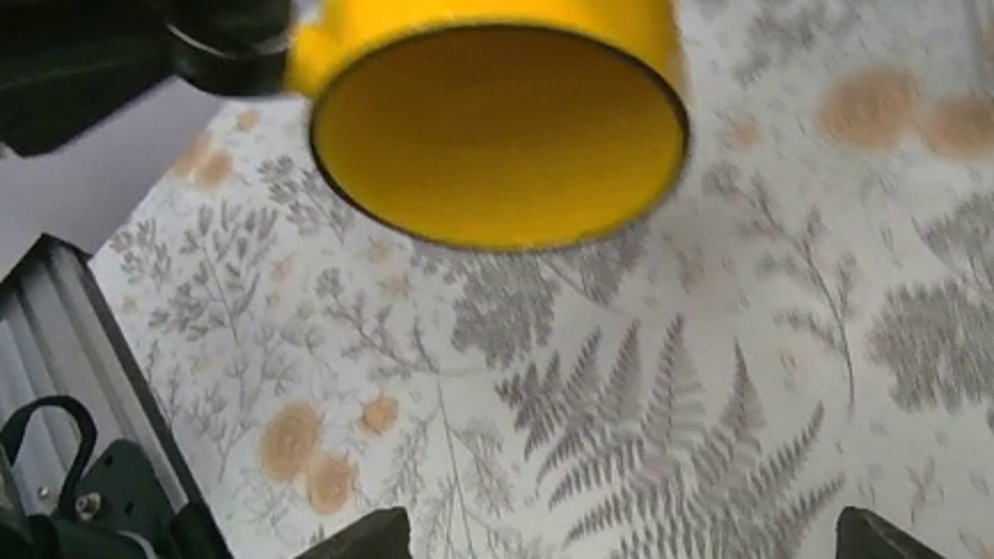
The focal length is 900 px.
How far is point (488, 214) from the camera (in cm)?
23.9
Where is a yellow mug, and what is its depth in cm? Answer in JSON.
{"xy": [486, 65], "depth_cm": 23.0}
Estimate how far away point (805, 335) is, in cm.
33.3
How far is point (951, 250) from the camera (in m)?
0.319
